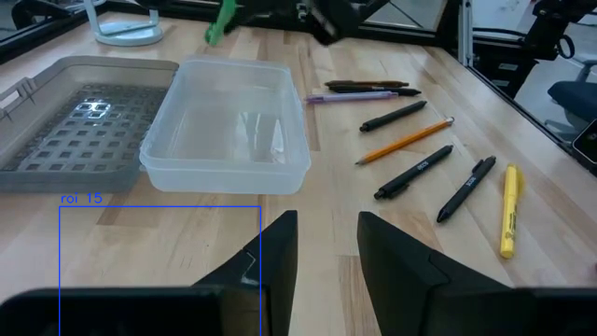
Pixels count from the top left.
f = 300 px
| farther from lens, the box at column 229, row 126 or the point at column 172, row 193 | box at column 229, row 126 |
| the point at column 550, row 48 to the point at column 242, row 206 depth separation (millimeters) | 460 |
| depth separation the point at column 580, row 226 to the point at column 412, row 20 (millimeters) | 459 |
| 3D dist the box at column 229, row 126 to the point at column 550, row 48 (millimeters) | 818 |
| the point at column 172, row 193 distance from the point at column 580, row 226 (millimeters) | 386 |
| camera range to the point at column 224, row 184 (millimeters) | 261 |
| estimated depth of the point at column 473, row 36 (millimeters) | 695 |
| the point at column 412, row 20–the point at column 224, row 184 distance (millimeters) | 712 |
